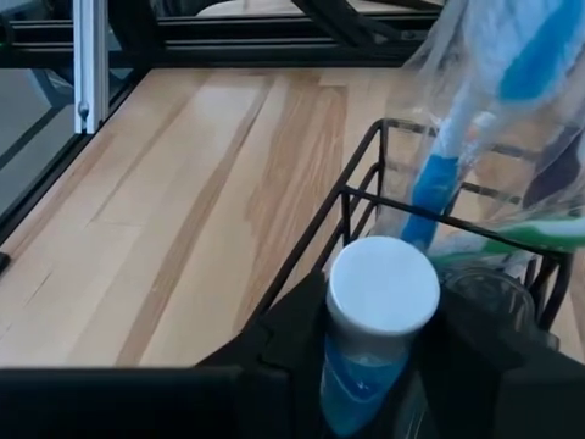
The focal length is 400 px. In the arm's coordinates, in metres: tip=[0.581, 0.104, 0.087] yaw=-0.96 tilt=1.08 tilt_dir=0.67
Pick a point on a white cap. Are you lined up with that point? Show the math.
White cap: at (382, 290)
Going straight down, the gripper lands at: (368, 288)
Error right in the picture ≈ 0.004 m
Error up in the picture ≈ -0.016 m
Picture right, in the arm's axes = (cos(yaw), sin(yaw)) = (cos(-0.96), sin(-0.96)) = (0.574, -0.819)
Picture up, in the arm's axes = (-sin(yaw), cos(yaw)) = (0.819, 0.574)
Move = error right × picture right + error up × picture up = 0.004 × (0.574, -0.819) + (-0.016) × (0.819, 0.574) = (-0.011, -0.012) m
Goal = tip + move = (0.581, 0.104) + (-0.011, -0.012) = (0.570, 0.092) m
Length of the move = √((-0.011)² + (-0.012)²) = 0.016 m
Lined up (within 0.02 m)? 0.016 < 0.02, so yes
